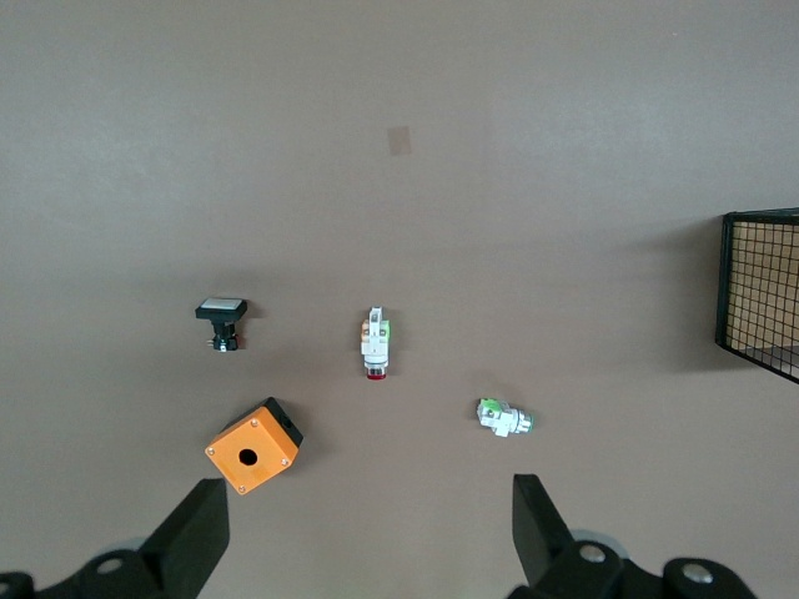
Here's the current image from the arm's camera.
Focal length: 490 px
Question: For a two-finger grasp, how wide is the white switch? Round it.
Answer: 4 centimetres.

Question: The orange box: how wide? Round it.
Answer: 10 centimetres.

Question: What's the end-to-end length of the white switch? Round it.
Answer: 7 centimetres.

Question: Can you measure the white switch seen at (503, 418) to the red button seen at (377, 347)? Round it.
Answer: 17 centimetres.

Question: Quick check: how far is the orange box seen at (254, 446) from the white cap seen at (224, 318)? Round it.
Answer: 15 centimetres.

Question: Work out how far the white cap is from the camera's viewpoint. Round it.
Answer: 55 centimetres.

